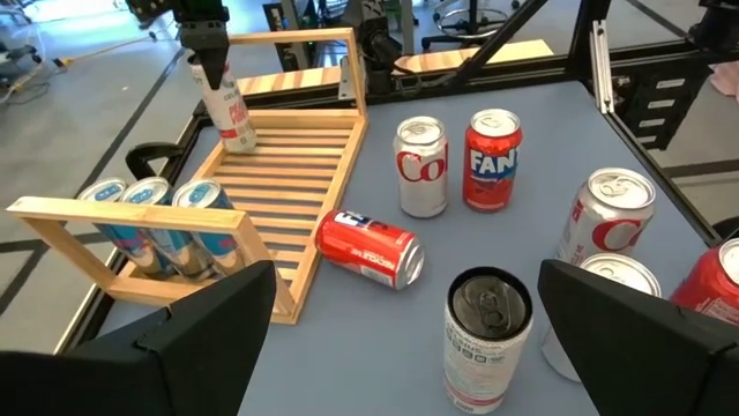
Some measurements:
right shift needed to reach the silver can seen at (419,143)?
Yes.
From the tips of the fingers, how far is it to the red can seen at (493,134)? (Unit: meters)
Approximately 0.343 meters.
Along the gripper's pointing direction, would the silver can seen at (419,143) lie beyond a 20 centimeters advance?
Yes.
